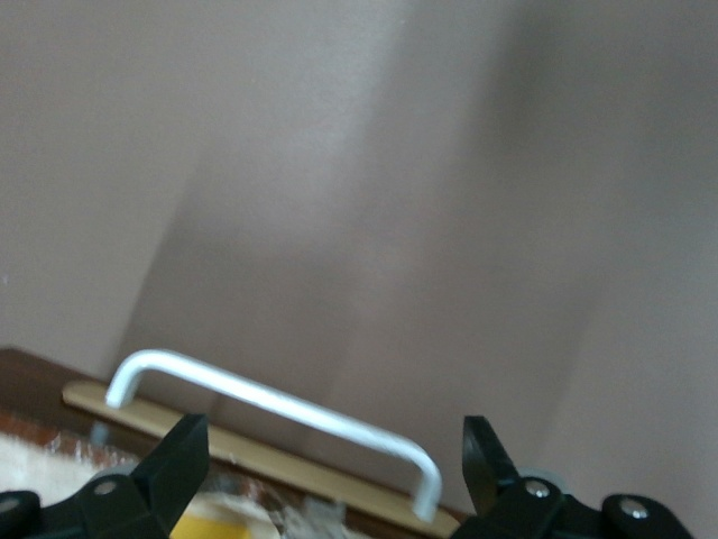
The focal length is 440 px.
What's the z-distance of pixel x=478, y=183 from the camera? Use a full sentence.
The camera is separated from pixel x=478, y=183 by 14.1 inches.

Which is closer: pixel x=339, y=518, pixel x=315, y=366? Use a full sentence.
Checking pixel x=339, y=518 against pixel x=315, y=366, the one with less depth is pixel x=339, y=518.

Looking at this photo, what's the depth of pixel x=482, y=420? Use a full sentence.
Measured from the camera, pixel x=482, y=420 is 5.7 inches away.

